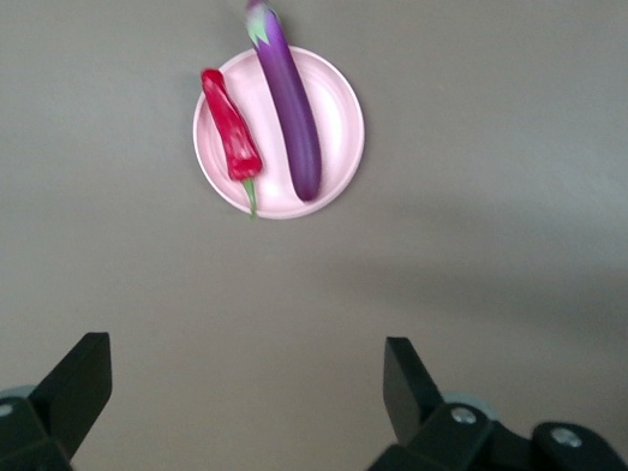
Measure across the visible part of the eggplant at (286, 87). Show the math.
Real size ≈ 3.6 cm
Edge pixels: (270, 92), (301, 83)
Size in the image = √((301 - 270)² + (92 - 83)²) = 32 px
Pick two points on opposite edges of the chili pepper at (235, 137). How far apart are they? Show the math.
Real size ≈ 16.3 cm
Edge pixels: (215, 69), (256, 205)
Size in the image = √((256 - 215)² + (205 - 69)²) = 142 px
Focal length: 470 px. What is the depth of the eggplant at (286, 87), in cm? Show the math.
Depth = focal length · real size / size in the image = 470 · 3.6 / 32 = 52.9 cm
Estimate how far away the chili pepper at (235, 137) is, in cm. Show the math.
Depth = focal length · real size / size in the image = 470 · 16.3 / 142 = 54.0 cm
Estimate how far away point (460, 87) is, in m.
0.549
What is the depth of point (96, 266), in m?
0.601
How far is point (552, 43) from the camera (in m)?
0.537
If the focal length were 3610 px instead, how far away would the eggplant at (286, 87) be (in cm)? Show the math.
Depth = focal length · real size / size in the image = 3610 · 3.6 / 32 = 406.1 cm
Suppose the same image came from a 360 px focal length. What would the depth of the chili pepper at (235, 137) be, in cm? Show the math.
Depth = focal length · real size / size in the image = 360 · 16.3 / 142 = 41.3 cm
